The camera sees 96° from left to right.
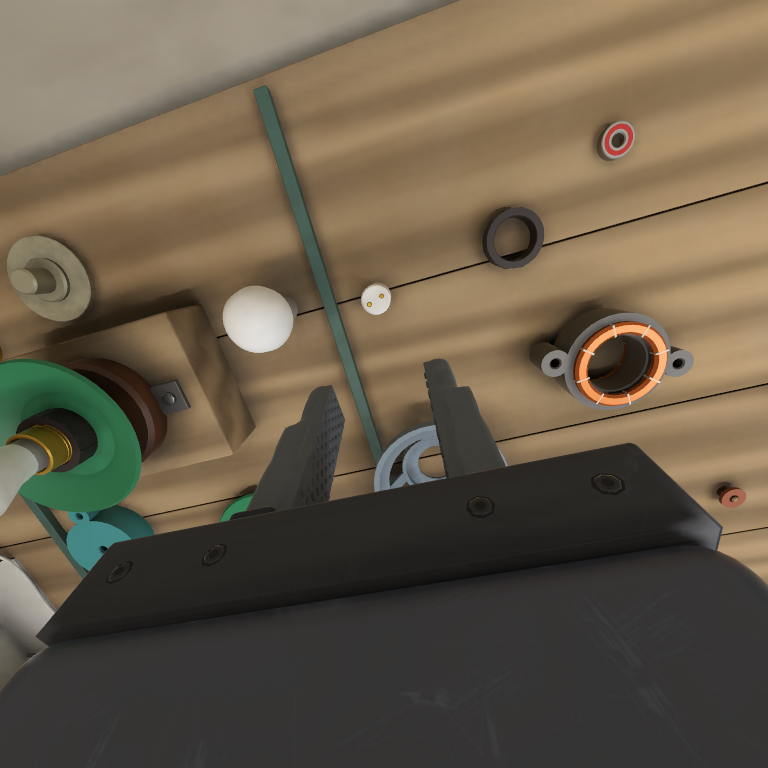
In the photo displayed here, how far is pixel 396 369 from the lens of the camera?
301 millimetres

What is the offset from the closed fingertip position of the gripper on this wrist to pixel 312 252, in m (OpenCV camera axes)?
(-0.054, -0.105, 0.107)

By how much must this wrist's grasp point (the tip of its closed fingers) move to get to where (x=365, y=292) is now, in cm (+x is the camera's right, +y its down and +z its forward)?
(-1.3, -7.2, 9.8)

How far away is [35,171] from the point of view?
10.23 inches

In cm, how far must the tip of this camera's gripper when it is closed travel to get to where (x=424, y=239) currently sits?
16.1

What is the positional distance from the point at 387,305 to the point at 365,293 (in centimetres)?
1.9

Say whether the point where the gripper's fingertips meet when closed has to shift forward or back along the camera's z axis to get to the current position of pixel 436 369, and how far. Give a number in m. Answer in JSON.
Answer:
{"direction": "back", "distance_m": 0.019}

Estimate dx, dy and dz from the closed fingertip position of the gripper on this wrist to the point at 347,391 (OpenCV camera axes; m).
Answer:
(-0.032, 0.003, 0.154)

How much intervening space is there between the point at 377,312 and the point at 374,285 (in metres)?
0.02

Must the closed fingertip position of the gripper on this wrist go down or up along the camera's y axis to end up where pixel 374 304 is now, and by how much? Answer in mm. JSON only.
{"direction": "up", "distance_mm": 63}

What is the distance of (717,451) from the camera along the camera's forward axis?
314 millimetres

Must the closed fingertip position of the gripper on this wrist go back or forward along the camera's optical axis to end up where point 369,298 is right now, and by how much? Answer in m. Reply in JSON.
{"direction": "forward", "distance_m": 0.100}

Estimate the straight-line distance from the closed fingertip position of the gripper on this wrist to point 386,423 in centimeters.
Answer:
16.6

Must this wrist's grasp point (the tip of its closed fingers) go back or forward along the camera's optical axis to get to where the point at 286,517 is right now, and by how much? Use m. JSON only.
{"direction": "back", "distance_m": 0.087}

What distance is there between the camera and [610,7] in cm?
21.5

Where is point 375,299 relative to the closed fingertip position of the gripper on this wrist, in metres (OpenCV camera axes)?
(-0.006, -0.067, 0.100)

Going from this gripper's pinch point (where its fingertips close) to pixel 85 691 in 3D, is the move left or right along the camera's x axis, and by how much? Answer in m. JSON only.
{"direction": "left", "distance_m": 0.041}

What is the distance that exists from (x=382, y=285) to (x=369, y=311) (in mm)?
23

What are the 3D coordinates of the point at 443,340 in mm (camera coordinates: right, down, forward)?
(50, -37, 290)

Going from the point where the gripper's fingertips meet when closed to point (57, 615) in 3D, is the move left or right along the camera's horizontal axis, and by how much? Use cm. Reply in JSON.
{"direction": "left", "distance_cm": 5.9}
